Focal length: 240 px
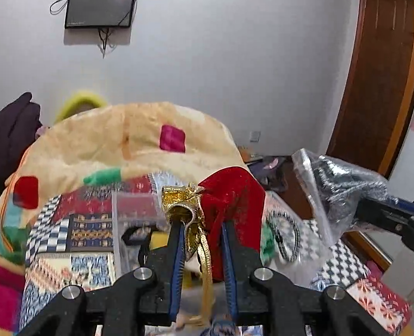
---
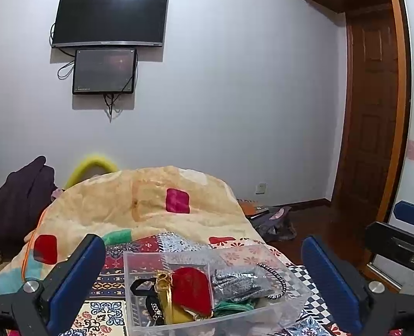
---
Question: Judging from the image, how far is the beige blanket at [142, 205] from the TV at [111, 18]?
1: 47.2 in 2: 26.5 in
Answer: 1: 47.2 in

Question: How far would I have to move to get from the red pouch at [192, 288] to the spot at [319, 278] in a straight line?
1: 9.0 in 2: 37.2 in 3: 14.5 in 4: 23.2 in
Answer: 1: 9.0 in

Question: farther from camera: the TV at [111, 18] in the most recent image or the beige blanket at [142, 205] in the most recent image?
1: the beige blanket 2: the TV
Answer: 2: the TV

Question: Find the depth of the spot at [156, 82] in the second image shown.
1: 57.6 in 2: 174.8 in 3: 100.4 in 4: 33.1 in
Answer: 1: 57.6 in

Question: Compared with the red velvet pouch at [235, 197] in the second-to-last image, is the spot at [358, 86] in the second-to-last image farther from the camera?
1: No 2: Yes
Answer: 2: Yes

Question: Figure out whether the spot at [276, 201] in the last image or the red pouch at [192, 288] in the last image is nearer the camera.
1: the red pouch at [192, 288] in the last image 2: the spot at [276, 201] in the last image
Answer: 1: the red pouch at [192, 288] in the last image

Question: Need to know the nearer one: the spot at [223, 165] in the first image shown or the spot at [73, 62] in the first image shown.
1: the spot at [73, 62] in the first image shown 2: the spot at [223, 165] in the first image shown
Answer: 2: the spot at [223, 165] in the first image shown

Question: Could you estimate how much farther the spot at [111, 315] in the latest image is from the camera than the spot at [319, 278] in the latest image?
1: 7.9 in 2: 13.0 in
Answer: 1: 7.9 in

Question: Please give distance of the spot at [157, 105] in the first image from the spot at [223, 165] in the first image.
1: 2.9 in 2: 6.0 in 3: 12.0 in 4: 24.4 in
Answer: 3: 12.0 in

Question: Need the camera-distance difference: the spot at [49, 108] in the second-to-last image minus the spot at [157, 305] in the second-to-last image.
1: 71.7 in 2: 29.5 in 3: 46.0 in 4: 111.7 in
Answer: 3: 46.0 in

